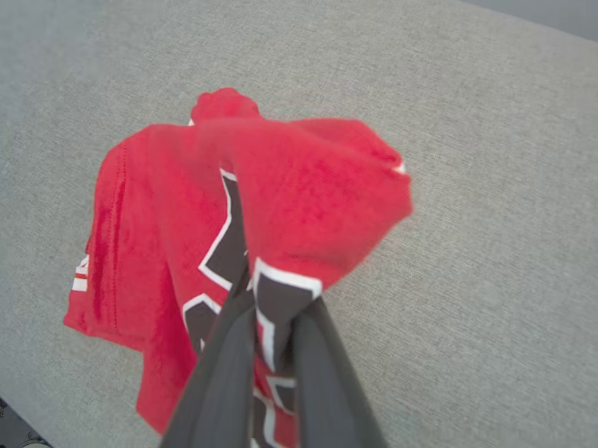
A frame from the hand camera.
> Depth to the spot at [101, 33], please. I need it in centimetres. Round it. Digits only.
28
> Q: distance between the spot at [64, 49] and the spot at [111, 399] (centimetres)? Round it. Digits only.
32
> Tell me the distance from the camera to the spot at [92, 152]. I need it in centimetres. Round it. Digits only.
24
> Which of the spot at [434, 160] and the spot at [64, 49] is at the greater distance from the camera?
spot at [64, 49]
> The spot at [364, 48] — depth (centimetres)? Round it. Digits only.
26
